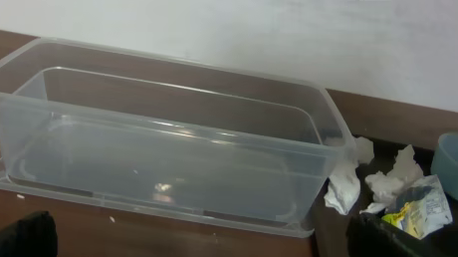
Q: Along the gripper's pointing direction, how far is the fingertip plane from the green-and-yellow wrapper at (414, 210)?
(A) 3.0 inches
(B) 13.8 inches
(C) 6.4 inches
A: C
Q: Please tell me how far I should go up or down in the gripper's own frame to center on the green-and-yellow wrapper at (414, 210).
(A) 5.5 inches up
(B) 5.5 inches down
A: B
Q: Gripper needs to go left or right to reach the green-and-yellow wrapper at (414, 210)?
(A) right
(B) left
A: A
